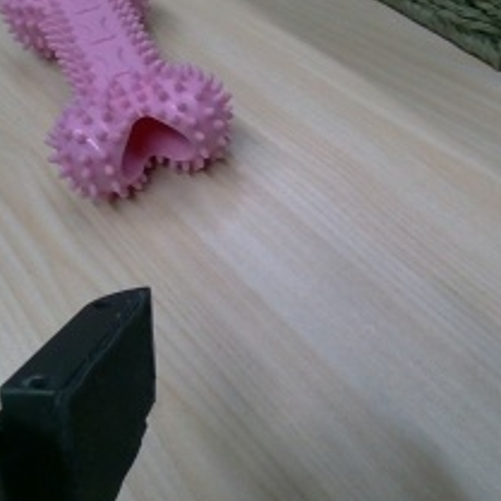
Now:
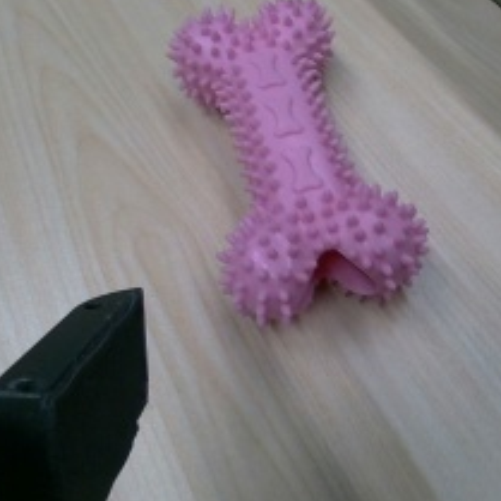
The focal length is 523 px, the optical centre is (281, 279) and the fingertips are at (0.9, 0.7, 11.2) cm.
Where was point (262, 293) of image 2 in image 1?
[83, 155]
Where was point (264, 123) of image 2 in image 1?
[80, 36]
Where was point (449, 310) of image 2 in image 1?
[271, 170]
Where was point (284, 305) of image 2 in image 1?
[106, 165]
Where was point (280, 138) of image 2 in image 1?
[94, 44]
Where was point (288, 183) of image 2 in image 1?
[102, 73]
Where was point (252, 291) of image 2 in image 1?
[74, 155]
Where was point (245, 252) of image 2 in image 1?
[65, 125]
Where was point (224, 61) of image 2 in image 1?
[43, 0]
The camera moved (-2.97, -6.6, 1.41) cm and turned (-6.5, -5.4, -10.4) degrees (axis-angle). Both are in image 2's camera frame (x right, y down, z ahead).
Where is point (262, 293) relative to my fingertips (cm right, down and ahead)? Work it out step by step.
Same point in image 1: (83, 155)
Lens distortion: small
With the camera's turn undone = (83, 155) rotated by (6.5, 5.4, 10.4) degrees = (162, 65)
Disparity in y = 65 - 293 = -228 px
Pixels from centre = 65 - 279 = -214 px
Depth = (focal length * move down - pixels from centre * move ahead) / disparity = (523 * (-6.6) - (-214) * 1.41) / (-228) = (-3451.8 - (-301.74)) / (-228) = -3150.06 / (-228) = 13.8 cm
Right of the camera = (x - centre x) * depth / focal length = (262 - 281) * 13.8 / 523 = -0.5 cm
Down from the camera = (y - centre y) * depth / focal length = (293 - 279) * 13.8 / 523 = 0.4 cm
From the fingertips = (right, down, depth) - fingertips = (-0.5, 0.4, 13.8) - (0.9, 0.7, 11.2) = (-1.4, -0.3, 2.6) cm
Between the fingers? no
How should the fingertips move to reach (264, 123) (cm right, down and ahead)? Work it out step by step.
Same point in image 1: (80, 36)
Lens distortion: small
With the camera's turn undone = (80, 36) rotated by (6.5, 5.4, 10.4) degrees = (177, -62)
Disparity in y = -62 - 123 = -185 px
Pixels from centre = -62 - 279 = -341 px
Depth = (focal length * move down - pixels from centre * move ahead) / disparity = (523 * (-6.6) - (-341) * 1.41) / (-185) = (-3451.8 - (-480.81)) / (-185) = -2970.99 / (-185) = 16.1 cm
Right of the camera = (x - centre x) * depth / focal length = (264 - 281) * 16.1 / 523 = -0.5 cm
Down from the camera = (y - centre y) * depth / focal length = (123 - 279) * 16.1 / 523 = -4.8 cm
From the fingertips = (right, down, depth) - fingertips = (-0.5, -4.8, 16.1) - (0.9, 0.7, 11.2) = (-1.4, -5.5, 4.9) cm
Between the fingers? no
